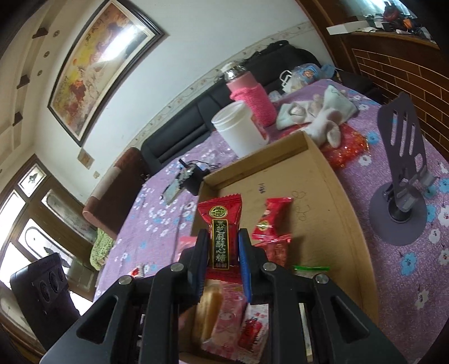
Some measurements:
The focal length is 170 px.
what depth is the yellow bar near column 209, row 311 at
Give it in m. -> 0.162 meters
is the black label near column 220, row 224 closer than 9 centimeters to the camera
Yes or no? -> no
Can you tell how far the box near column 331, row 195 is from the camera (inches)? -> 7.3 inches
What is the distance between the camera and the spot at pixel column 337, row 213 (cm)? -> 16.7 centimeters
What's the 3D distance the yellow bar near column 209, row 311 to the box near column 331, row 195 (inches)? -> 7.9 inches
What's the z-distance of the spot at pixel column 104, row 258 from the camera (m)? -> 1.695 meters
